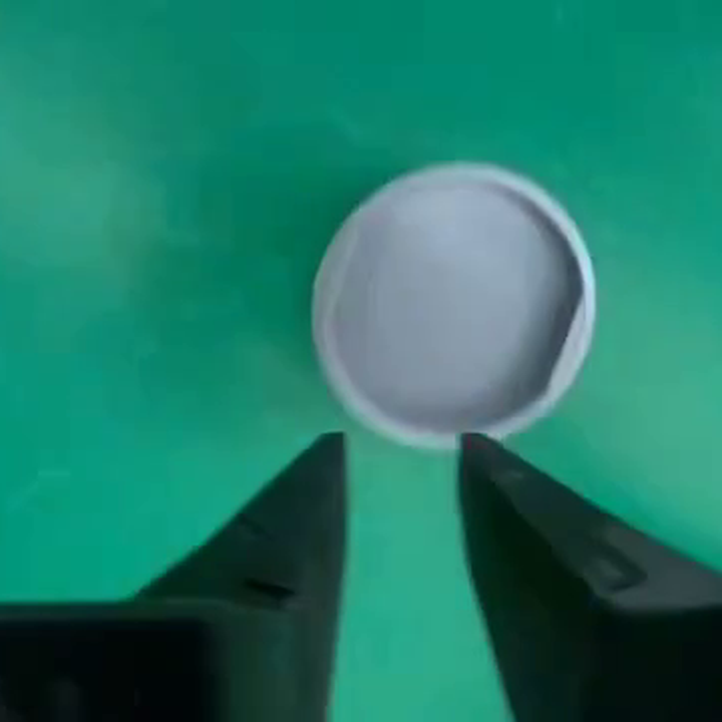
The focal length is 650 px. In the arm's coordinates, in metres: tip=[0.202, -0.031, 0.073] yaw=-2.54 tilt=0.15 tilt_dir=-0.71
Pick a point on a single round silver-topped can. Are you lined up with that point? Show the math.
Single round silver-topped can: at (458, 331)
Spot straight below the gripper: (404, 383)
Offset right in the picture: about 0.012 m
Offset up in the picture: about 0.015 m
Picture right, in the arm's axes = (cos(yaw), sin(yaw)) = (cos(-2.54), sin(-2.54)) = (-0.824, -0.566)
Picture up, in the arm's axes = (-sin(yaw), cos(yaw)) = (0.566, -0.824)
Move = offset right * picture right + offset up * picture up = 0.012 * (-0.824, -0.566) + 0.015 * (0.566, -0.824) = (-0.001, -0.019) m
New position = tip + move = (0.202, -0.031) + (-0.001, -0.019) = (0.201, -0.050) m
Distance to move = sqrt((-0.001)^2 + (-0.019)^2) = 0.019 m
Lined up (within 0.02 m)? 0.019 < 0.02, so yes
